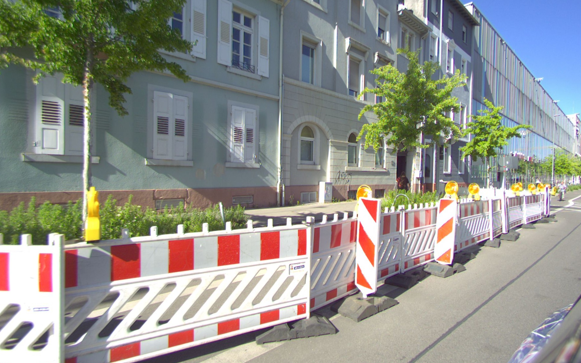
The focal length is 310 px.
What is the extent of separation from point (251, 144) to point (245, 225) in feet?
16.3

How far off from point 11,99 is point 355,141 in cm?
1378

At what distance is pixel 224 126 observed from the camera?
36.3 ft

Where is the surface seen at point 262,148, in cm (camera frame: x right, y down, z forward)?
(-110, -124, 1226)

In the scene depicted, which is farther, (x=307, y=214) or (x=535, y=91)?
(x=535, y=91)

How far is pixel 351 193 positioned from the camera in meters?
16.5

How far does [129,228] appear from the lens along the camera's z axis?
4.92 m

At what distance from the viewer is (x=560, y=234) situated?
876 centimetres

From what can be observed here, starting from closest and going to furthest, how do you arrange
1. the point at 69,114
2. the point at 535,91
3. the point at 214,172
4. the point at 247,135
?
the point at 69,114, the point at 214,172, the point at 247,135, the point at 535,91

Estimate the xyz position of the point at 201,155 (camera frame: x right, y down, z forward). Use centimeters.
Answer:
(-297, -83, 1050)

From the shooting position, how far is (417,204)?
40.7ft

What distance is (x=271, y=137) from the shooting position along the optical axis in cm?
1256

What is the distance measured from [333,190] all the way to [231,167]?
5.91 metres

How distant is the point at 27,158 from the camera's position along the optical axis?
24.3ft

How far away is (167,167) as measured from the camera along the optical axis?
973cm

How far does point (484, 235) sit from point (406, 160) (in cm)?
1542

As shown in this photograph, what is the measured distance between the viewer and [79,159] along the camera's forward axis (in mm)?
8108

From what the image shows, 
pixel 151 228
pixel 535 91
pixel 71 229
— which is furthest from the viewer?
pixel 535 91

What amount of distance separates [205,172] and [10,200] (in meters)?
4.98

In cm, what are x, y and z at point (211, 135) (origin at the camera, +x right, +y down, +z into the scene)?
(-270, -153, 1072)

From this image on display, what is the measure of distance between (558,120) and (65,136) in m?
86.1

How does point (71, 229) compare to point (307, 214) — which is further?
point (307, 214)

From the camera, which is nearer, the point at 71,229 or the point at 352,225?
the point at 71,229
